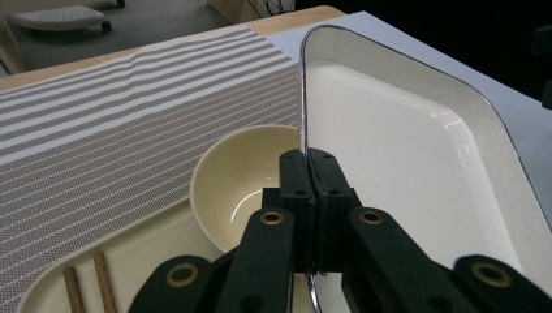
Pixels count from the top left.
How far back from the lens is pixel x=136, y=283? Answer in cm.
20.8
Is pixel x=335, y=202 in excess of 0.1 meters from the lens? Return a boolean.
False
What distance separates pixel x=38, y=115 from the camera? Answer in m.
0.314
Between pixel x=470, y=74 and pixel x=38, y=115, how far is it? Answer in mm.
607
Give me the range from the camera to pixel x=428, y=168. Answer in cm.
17.1
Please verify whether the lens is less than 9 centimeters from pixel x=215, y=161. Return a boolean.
False
